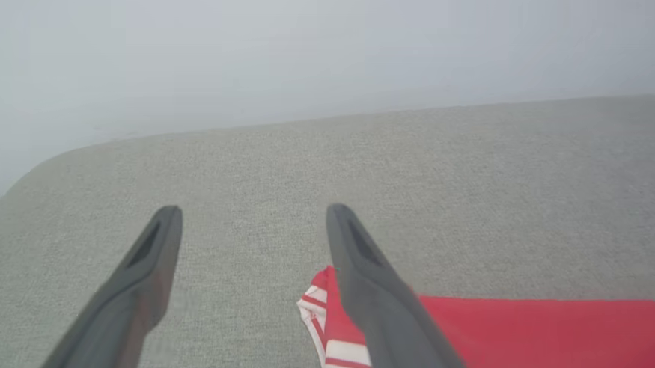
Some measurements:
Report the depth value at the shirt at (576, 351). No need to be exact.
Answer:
Looks like 23 cm.
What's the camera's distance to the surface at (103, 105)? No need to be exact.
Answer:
Its depth is about 62 cm.
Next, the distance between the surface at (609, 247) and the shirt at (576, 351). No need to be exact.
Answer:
About 10 cm apart.
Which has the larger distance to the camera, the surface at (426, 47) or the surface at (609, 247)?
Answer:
The surface at (426, 47) is farther.
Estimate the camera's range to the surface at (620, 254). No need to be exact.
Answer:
The camera is 29 cm from the surface at (620, 254).
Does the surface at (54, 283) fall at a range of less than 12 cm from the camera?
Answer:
no
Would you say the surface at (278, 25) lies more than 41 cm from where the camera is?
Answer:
yes
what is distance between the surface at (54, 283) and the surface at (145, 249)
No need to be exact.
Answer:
About 27 cm, straight-line.
